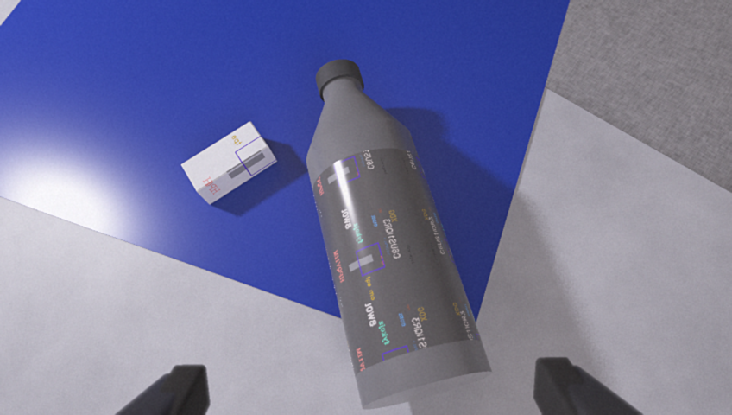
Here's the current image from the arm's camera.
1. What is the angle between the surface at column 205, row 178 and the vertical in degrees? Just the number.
89
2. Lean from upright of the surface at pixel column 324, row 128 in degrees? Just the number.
48
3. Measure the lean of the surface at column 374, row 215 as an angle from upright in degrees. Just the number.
88
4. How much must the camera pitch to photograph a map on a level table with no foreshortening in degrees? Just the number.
26
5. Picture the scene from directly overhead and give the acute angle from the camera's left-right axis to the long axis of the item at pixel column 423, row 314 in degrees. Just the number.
76
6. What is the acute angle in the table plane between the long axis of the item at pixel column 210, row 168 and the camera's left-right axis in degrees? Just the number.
34
